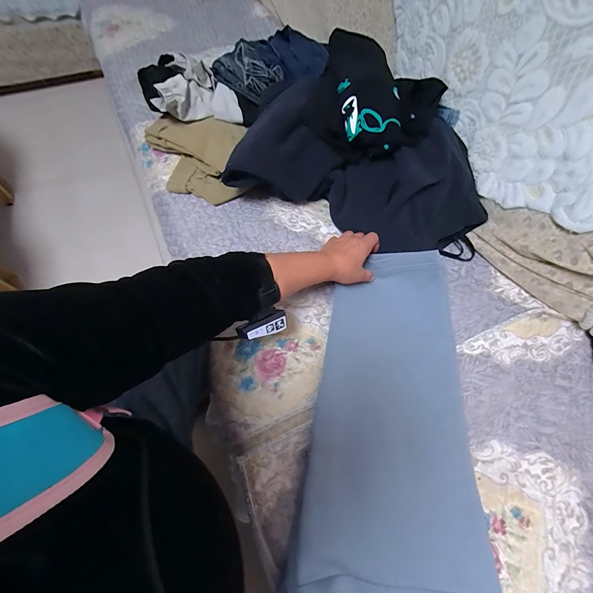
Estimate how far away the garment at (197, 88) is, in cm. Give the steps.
Edges: (142, 93), (238, 98)
Real span ≈ 19.6 cm
Apparent span = √((238 - 142)² + (98 - 93)²) = 96 px
Focal length ≈ 300 px
Depth = focal length × real span / apparent span = 300 × 19.6 / 96 = 61.2 cm
